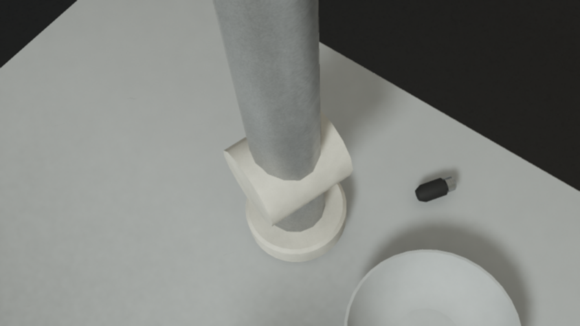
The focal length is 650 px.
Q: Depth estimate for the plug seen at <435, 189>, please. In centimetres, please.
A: Estimated at 74.3 cm.
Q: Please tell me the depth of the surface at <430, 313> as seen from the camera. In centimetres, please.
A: Looks like 69.5 cm.
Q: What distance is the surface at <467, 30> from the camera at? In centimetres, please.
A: The depth is 186.1 cm.
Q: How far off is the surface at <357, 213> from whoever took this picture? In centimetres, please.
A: 76.0 cm, roughly.
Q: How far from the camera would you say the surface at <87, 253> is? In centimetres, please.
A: Approximately 76.4 cm.
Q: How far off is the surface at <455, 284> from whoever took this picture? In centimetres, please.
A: It's about 69.1 cm away.
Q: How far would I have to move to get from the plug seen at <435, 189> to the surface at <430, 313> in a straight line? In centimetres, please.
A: About 14.1 cm, straight-line.
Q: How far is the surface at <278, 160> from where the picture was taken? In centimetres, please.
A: I'd estimate 55.9 cm.
